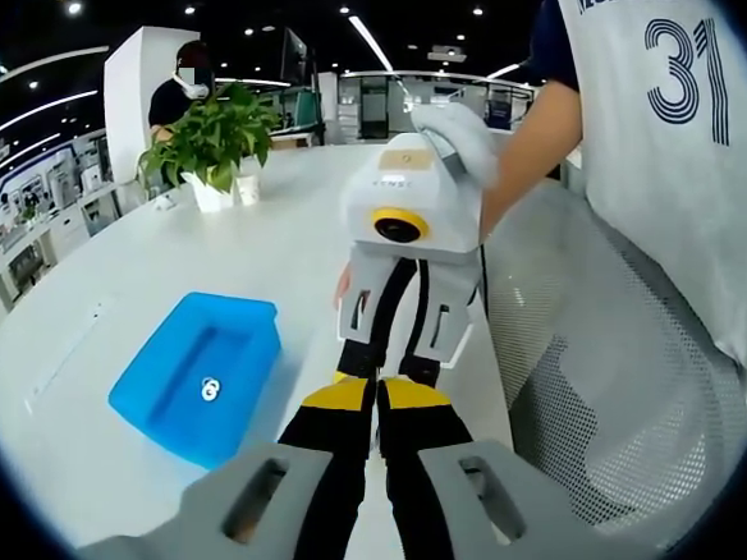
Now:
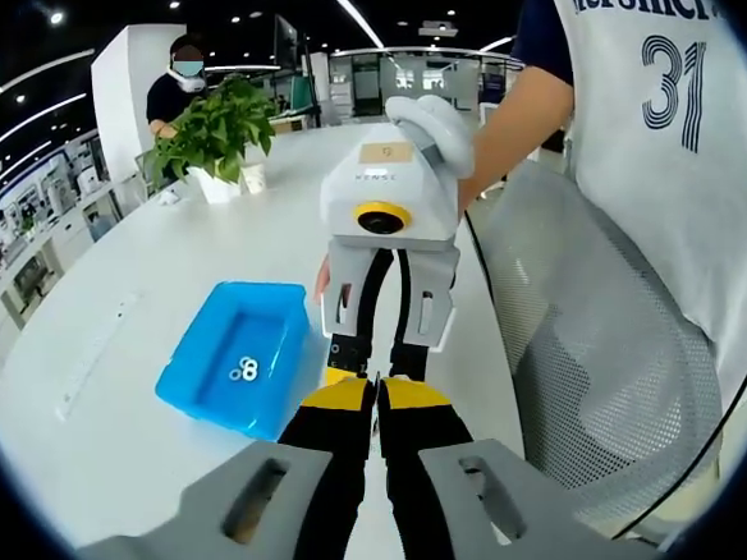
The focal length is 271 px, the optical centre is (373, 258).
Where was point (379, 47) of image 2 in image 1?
[388, 70]
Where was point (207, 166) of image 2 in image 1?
[200, 173]
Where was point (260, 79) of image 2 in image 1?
[269, 96]
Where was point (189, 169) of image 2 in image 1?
[184, 174]
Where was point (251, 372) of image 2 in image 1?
[211, 392]
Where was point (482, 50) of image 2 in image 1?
[490, 77]
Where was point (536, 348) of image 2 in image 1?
[537, 385]
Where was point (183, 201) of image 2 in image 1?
[177, 207]
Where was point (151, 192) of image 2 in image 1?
[152, 197]
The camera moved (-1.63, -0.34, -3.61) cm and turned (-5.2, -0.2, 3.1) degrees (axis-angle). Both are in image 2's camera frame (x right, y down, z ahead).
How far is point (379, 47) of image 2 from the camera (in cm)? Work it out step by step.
In image 1: (388, 70)
Lens distortion: too large to triangulate
Depth ~ 458.2 cm
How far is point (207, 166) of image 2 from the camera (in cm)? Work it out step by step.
In image 1: (200, 173)
Lens distortion: too large to triangulate
Depth ~ 53.0 cm
